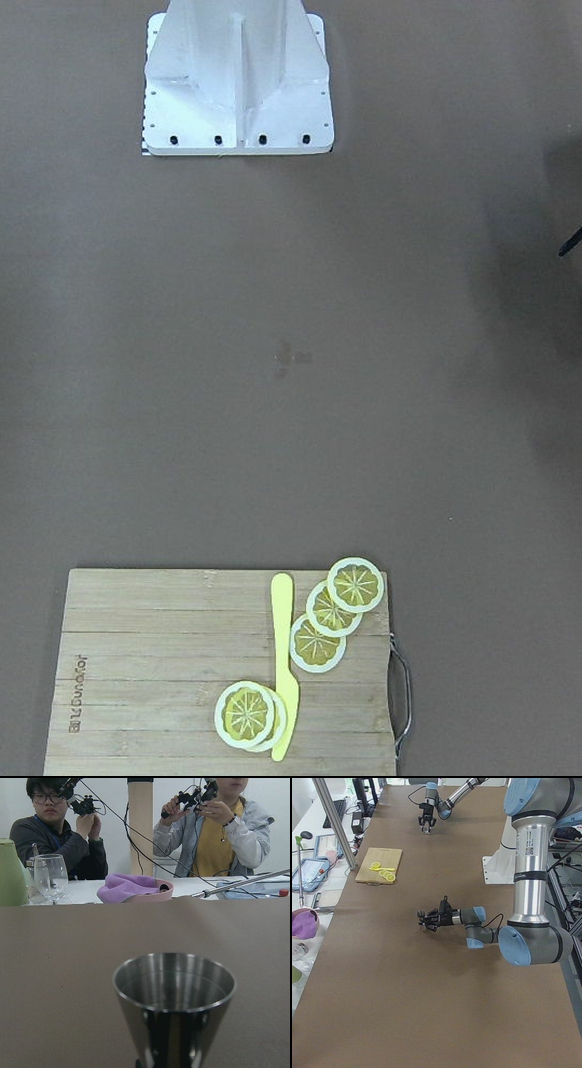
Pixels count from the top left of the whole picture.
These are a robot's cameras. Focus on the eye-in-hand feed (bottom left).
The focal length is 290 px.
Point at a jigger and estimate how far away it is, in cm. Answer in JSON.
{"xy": [174, 996], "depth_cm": 19.2}
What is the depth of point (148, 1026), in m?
0.150
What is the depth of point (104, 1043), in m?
0.256
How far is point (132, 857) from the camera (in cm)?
118.9
